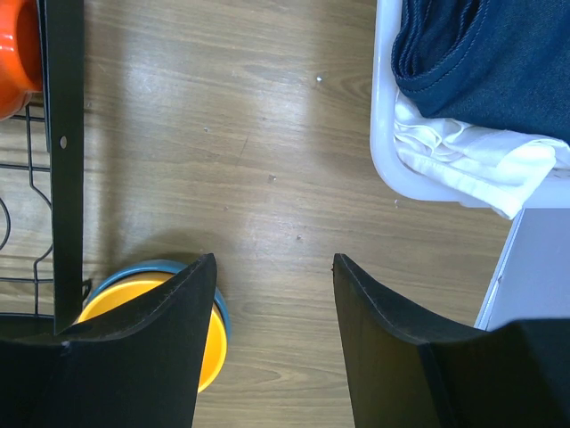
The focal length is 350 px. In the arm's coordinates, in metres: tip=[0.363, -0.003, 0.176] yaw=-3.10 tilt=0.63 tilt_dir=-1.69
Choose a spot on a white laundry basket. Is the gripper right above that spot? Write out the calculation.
White laundry basket: pixel (553, 193)
Going straight down, the gripper lands at: (258, 193)
Gap right in the picture ≈ 0.182 m
Gap up in the picture ≈ 0.012 m
Picture right, in the arm's axes = (cos(yaw), sin(yaw)) = (cos(-3.10), sin(-3.10)) = (-0.999, -0.042)
Picture up, in the arm's axes = (-sin(yaw), cos(yaw)) = (0.042, -0.999)
Move = gap right × picture right + gap up × picture up = 0.182 × (-0.999, -0.042) + 0.012 × (0.042, -0.999) = (-0.181, -0.020) m
Target = tip + move = (0.363, -0.003) + (-0.181, -0.020) = (0.182, -0.023) m
Distance to move = √((-0.181)² + (-0.020)²) = 0.182 m
Lined up (within 0.02 m)? 0.182 ≥ 0.02, so no
